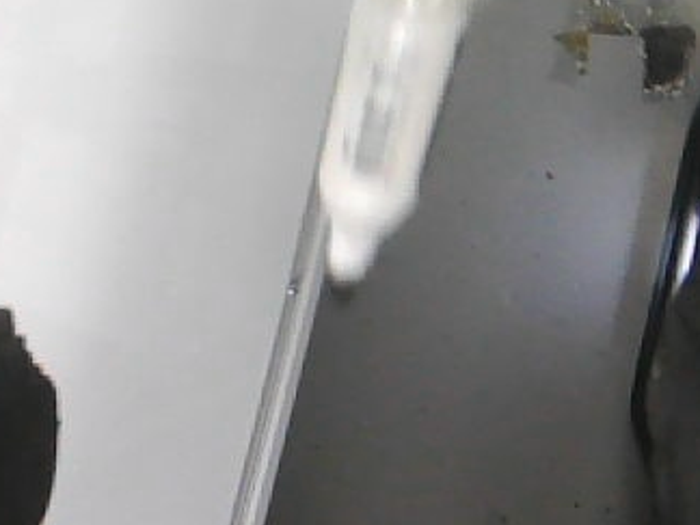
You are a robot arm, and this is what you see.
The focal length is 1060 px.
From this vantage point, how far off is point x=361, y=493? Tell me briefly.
About 1091 mm from the camera.

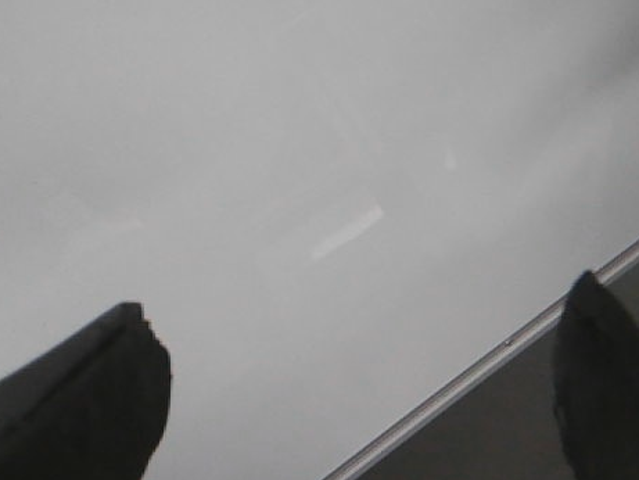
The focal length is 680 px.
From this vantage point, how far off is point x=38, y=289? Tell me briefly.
About 318 mm from the camera.

